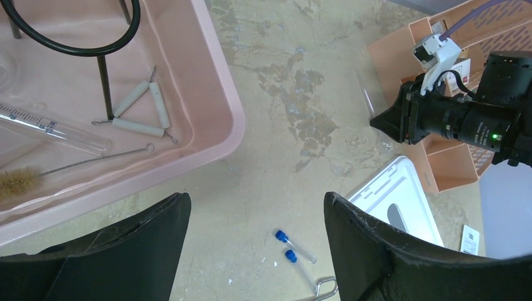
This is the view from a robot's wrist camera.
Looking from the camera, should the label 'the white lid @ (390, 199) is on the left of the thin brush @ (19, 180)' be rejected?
Yes.
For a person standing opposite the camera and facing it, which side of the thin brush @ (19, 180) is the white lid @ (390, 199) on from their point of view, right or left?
Left.
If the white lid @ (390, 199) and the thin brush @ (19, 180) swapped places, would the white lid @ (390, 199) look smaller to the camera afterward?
No.
